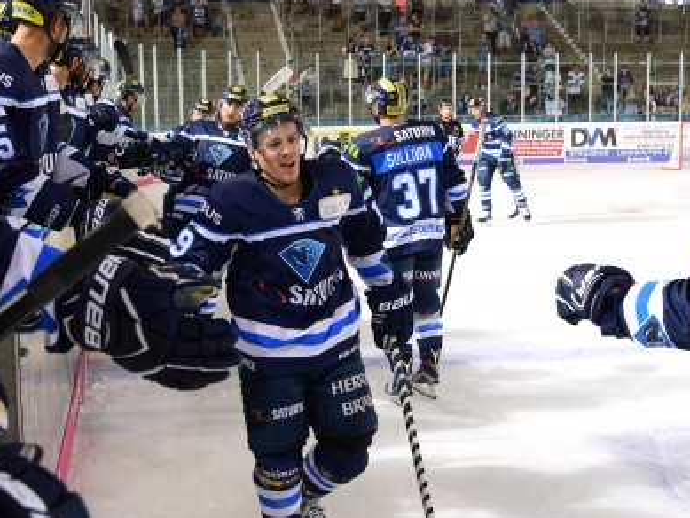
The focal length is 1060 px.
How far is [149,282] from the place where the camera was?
139cm

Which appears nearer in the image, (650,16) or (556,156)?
(556,156)

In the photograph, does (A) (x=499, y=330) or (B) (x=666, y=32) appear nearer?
(A) (x=499, y=330)

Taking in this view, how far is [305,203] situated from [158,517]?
1.24 meters

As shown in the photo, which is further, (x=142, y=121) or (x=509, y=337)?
(x=142, y=121)

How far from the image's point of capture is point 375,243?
3.55 metres

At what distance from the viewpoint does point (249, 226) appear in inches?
122

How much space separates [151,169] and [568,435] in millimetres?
3474

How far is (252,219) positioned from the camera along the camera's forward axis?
10.2ft

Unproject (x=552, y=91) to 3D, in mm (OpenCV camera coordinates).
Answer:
(3744, -3024, 19259)

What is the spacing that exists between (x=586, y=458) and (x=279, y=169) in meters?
1.83

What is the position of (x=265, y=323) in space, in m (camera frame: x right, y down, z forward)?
(-0.23, 0.19, 3.10)

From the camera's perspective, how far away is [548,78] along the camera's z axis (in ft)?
63.3

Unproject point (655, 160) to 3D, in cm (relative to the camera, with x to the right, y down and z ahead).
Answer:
(540, -171, 1860)

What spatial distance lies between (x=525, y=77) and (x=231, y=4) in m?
7.16

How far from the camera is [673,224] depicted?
1054cm

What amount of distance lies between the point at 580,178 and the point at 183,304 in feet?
49.9

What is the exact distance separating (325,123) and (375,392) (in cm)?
1239

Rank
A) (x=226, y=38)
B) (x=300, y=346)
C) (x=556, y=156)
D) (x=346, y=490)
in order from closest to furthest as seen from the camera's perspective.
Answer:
1. (x=300, y=346)
2. (x=346, y=490)
3. (x=556, y=156)
4. (x=226, y=38)

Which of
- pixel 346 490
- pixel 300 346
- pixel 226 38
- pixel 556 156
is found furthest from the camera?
pixel 226 38

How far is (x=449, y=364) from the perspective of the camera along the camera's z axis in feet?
18.5

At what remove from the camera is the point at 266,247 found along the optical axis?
10.2 feet

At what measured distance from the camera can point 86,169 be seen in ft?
16.8
